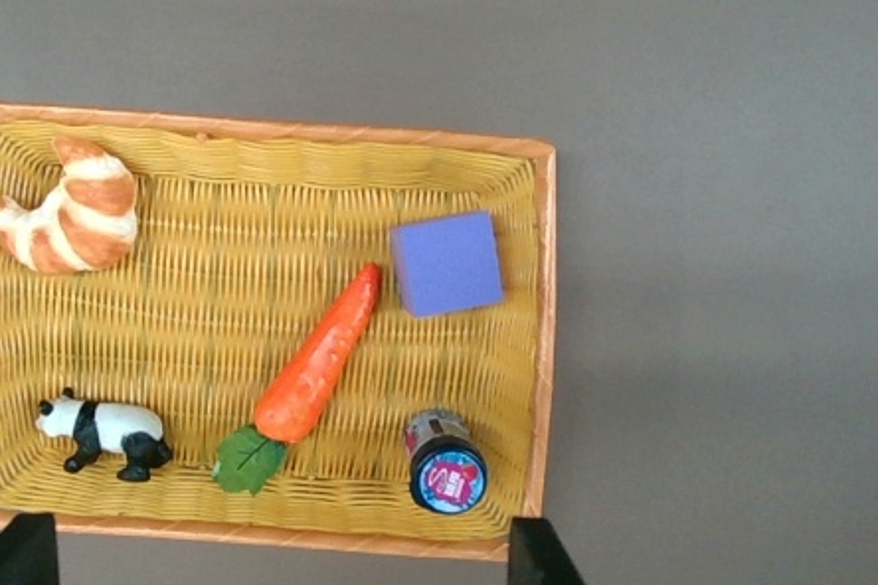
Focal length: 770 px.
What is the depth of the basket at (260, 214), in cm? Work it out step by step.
Actual size: about 27.7 cm
Edge pixels: (233, 539), (260, 121)
Size in the image = sqrt((260 - 233)^2 + (539 - 121)^2) = 419 px
Distance from the camera = focal length * actual size / size in the image = 770 * 27.7 / 419 = 50.9 cm
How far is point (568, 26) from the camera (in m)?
0.553
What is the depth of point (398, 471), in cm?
56.7
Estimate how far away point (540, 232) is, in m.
0.501
